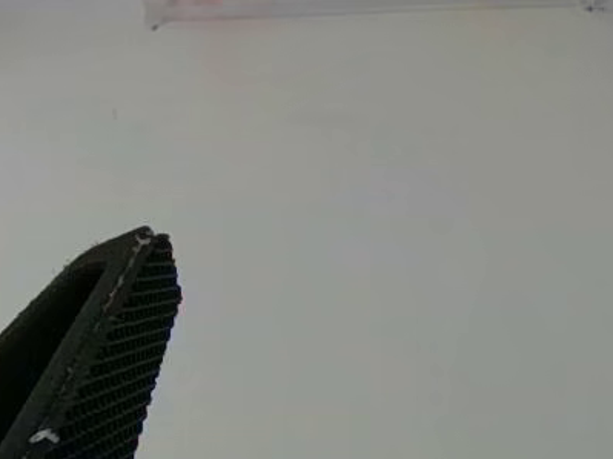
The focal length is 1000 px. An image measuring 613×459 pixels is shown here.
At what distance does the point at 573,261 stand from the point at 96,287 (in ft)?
0.843

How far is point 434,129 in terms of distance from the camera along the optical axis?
43.0 cm

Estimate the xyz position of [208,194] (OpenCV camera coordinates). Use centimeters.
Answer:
(-3.7, -1.3, 41.1)

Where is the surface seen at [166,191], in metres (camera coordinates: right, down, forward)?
(-0.054, -0.015, 0.417)

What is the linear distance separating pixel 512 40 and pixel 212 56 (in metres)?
0.149

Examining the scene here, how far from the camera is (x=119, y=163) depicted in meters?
0.441

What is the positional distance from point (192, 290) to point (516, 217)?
121 mm

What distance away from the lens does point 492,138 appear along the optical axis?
0.419 meters

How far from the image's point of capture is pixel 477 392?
29.8 centimetres

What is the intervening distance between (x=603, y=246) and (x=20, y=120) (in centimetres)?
27.6

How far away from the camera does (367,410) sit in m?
0.298

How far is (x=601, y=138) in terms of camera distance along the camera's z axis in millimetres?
407

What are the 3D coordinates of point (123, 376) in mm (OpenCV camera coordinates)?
(-19, 16, 109)

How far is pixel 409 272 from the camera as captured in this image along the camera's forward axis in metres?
0.351

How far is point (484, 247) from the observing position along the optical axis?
0.356 metres

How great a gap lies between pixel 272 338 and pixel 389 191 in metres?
0.092

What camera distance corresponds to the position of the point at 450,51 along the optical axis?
0.489 meters

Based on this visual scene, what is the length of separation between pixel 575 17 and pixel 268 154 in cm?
18.7
